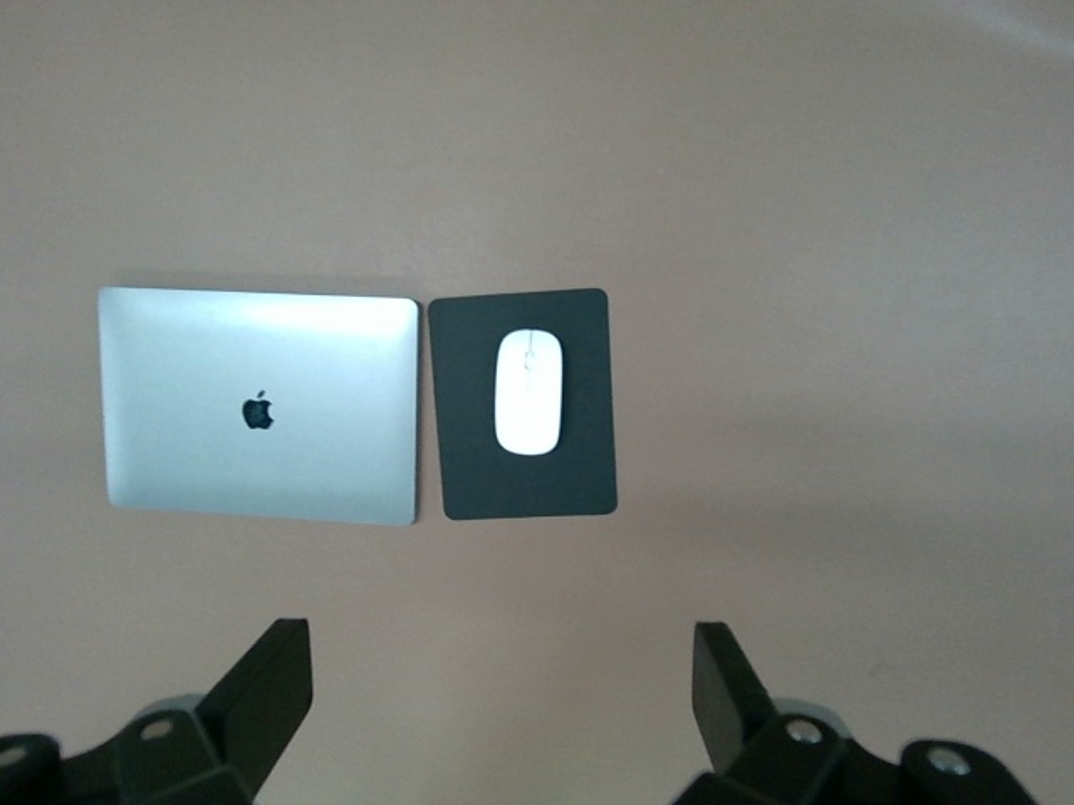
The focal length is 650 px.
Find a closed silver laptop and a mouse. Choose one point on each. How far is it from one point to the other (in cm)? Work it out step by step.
Closed silver laptop: pixel (260, 405), depth: about 60.3 cm
Mouse: pixel (529, 389), depth: about 57.6 cm
Gap across the image: about 25.1 cm
Depth gap = 60.3 - 57.6 = 2.7 cm
Straight-line distance = sqrt(gap across the image^2 + depth gap^2) = sqrt(25.1^2 + 2.7^2) = 25.2 cm
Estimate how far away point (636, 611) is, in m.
0.62
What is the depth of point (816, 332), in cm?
57.8
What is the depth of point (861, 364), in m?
0.58
